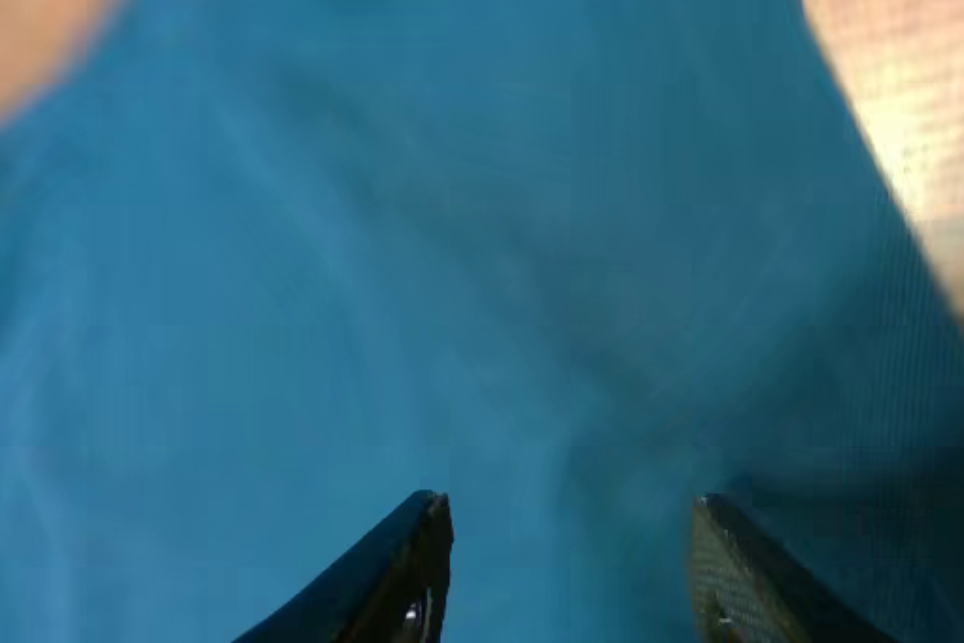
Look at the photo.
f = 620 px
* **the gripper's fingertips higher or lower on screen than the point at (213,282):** lower
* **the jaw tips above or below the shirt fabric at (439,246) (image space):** below
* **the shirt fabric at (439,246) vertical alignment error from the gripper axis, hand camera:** 1.5 cm up
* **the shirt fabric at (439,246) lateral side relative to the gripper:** left
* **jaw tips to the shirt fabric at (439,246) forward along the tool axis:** 8.6 cm
